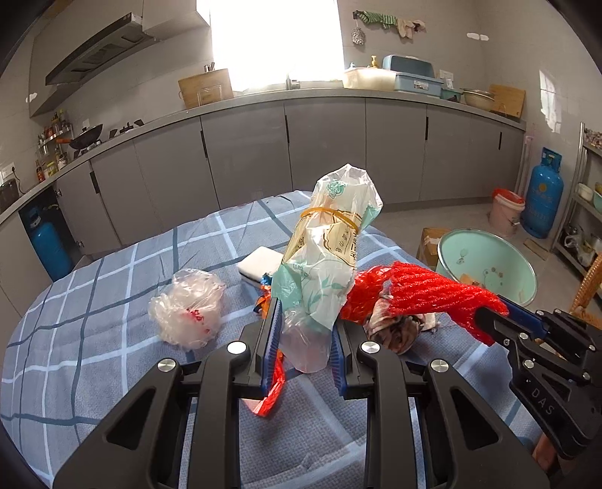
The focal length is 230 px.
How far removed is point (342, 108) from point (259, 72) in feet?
2.465

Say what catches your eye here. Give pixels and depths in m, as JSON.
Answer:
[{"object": "rolled plastic bag", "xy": [326, 245], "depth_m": 0.118}, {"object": "blue-grey checked cloth", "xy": [112, 301], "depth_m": 0.295}, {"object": "mottled rag", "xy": [391, 327], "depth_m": 0.203}]

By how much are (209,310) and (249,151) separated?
1.044 metres

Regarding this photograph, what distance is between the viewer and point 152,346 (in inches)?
9.08

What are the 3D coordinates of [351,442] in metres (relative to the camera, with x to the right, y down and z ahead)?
(0.043, 0.166, 0.142)

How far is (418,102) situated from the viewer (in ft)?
3.326

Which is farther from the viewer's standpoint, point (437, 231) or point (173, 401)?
point (437, 231)

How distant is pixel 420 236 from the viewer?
1.216 m

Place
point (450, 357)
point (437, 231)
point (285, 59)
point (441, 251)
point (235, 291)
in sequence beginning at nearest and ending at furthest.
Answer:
point (450, 357)
point (235, 291)
point (441, 251)
point (437, 231)
point (285, 59)

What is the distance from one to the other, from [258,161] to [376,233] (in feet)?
3.018

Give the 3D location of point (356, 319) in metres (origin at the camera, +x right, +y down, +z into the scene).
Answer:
(0.058, 0.076, 0.234)

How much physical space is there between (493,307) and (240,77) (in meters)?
1.769

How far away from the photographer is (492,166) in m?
1.285

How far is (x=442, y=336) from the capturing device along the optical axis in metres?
0.215

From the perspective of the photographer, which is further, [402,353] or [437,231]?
[437,231]

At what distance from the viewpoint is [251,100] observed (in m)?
0.940

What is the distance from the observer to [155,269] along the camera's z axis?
353 mm

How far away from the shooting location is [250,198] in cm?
124.9
